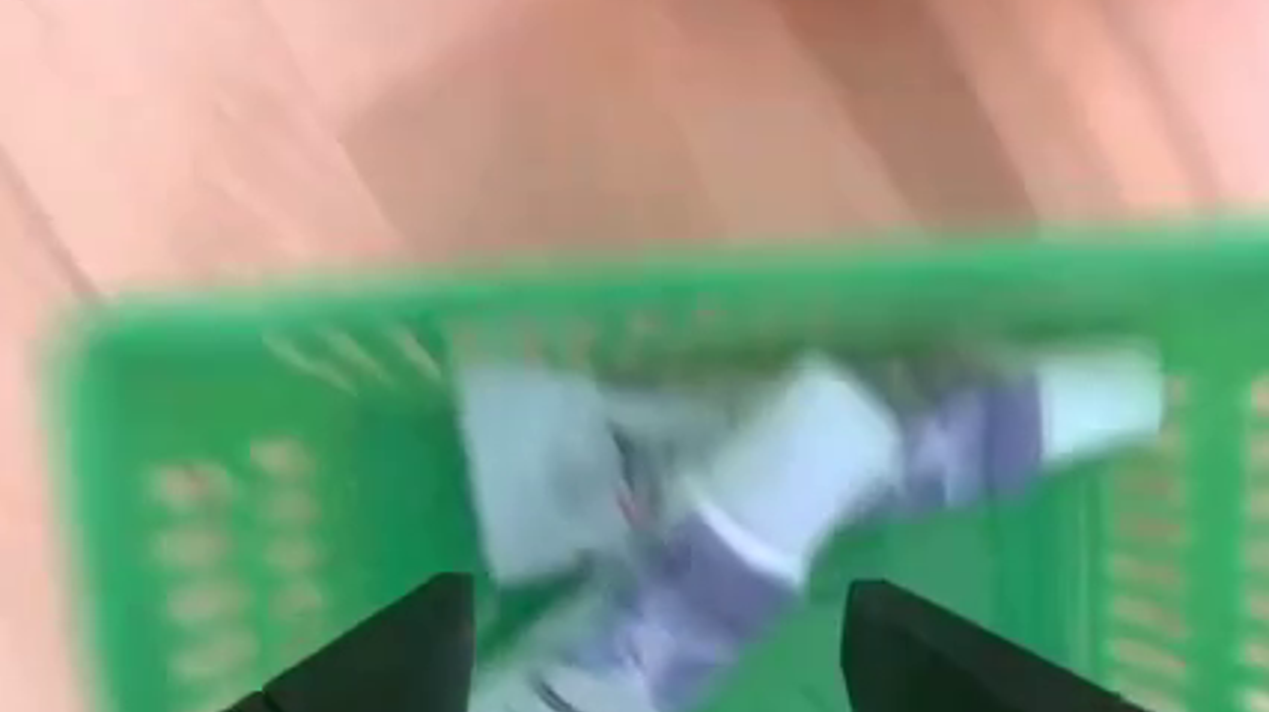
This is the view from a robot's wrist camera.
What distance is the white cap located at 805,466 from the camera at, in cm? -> 11.5
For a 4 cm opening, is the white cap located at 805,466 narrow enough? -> Yes
